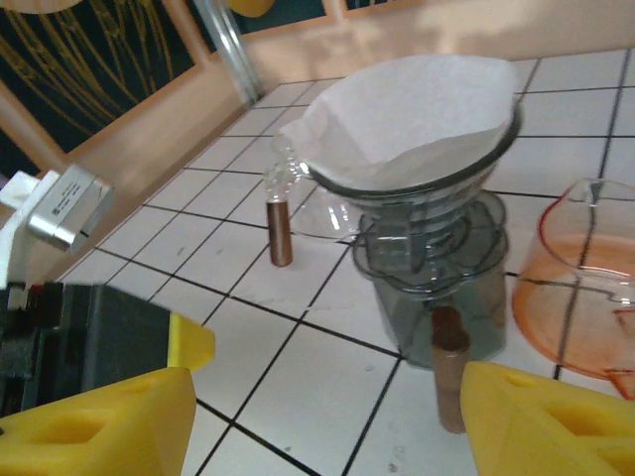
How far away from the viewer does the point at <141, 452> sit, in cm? 6.9
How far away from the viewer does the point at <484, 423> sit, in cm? 8.1
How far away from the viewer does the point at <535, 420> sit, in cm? 6.3
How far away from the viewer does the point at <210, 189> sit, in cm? 59.7
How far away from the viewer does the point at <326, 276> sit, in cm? 38.5
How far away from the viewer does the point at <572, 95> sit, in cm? 46.1
